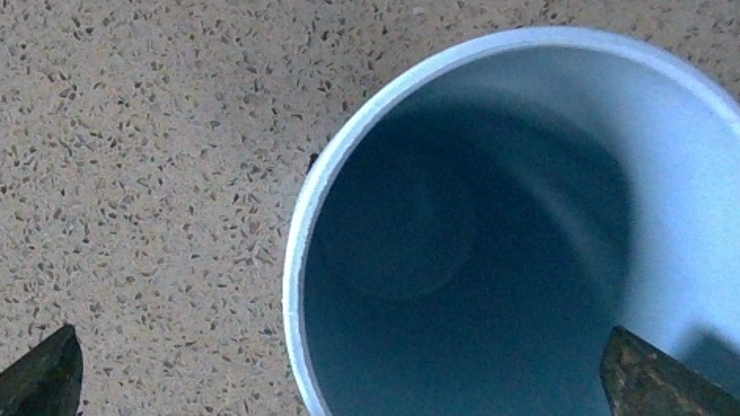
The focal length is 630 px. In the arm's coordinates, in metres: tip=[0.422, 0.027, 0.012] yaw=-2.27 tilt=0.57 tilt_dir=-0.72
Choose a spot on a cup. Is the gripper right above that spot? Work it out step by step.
Cup: pixel (542, 189)
Spot straight below the gripper: (333, 349)
Offset right in the image ≈ 0.058 m
Offset up in the image ≈ 0.032 m
Image right, in the arm's axes = (cos(yaw), sin(yaw)) = (cos(-2.27), sin(-2.27)) = (-0.644, -0.765)
Image up, in the arm's axes = (-sin(yaw), cos(yaw)) = (0.765, -0.644)
Move = offset right · image right + offset up · image up = 0.058 · (-0.644, -0.765) + 0.032 · (0.765, -0.644) = (-0.013, -0.065) m
Goal = tip + move = (0.422, 0.027) + (-0.013, -0.065) = (0.409, -0.038) m
Distance to move = √((-0.013)² + (-0.065)²) = 0.066 m
Lined up (within 0.02 m)? 0.066 ≥ 0.02, so no
